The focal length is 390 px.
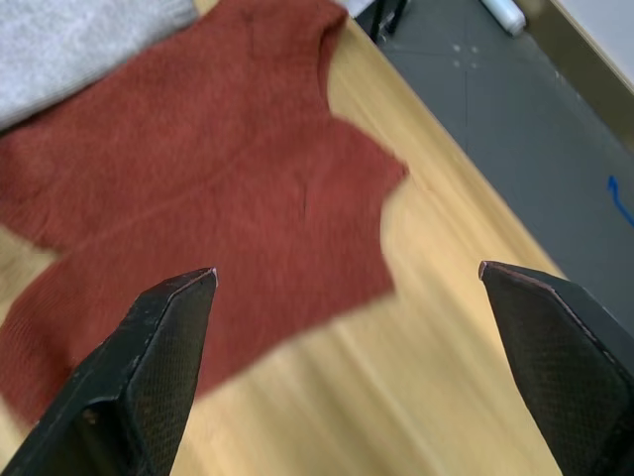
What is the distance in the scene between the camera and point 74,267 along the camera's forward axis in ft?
0.54

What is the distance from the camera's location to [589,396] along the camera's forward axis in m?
0.06

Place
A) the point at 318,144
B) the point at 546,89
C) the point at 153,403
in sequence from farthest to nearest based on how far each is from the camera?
the point at 546,89 → the point at 318,144 → the point at 153,403

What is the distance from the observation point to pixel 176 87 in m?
0.19

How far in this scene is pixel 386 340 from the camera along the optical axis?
16.8 centimetres

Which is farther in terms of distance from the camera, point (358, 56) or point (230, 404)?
point (358, 56)

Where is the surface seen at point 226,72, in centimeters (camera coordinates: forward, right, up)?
(19.3, -4.5, 8.1)

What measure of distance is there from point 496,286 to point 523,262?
102mm

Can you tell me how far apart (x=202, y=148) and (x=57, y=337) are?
101 millimetres

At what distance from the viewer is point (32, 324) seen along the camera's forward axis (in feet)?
0.52

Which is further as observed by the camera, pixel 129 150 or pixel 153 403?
pixel 129 150

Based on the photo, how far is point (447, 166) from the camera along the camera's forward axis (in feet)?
0.63

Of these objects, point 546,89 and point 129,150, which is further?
point 546,89

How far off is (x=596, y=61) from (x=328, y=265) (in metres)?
1.02

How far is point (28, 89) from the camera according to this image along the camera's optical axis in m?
0.18

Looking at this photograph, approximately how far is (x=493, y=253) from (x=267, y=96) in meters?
0.13

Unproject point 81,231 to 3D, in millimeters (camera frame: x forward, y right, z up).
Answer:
(170, -103, 2)

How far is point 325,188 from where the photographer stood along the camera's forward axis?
187 mm

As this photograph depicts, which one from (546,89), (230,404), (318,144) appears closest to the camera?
(230,404)

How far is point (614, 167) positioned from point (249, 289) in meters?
1.02

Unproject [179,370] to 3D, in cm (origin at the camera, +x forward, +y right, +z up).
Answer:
(7.7, -2.7, -2.6)

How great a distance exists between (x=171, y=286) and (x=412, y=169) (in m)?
0.14

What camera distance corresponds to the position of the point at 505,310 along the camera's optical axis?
92 millimetres
